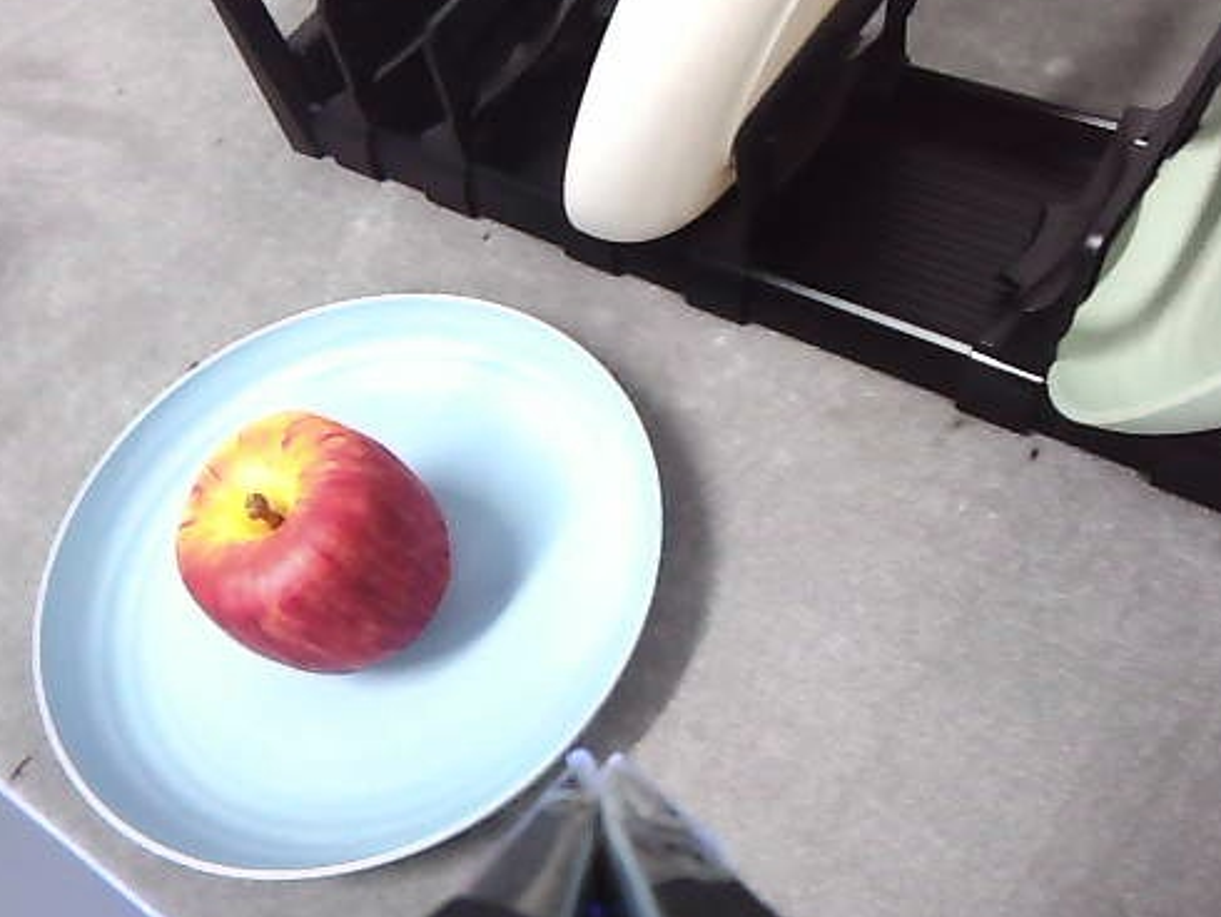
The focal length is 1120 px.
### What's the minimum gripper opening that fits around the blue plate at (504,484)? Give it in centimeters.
20.0cm.

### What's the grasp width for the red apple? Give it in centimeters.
7.6cm.

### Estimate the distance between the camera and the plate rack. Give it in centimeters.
38.8cm.

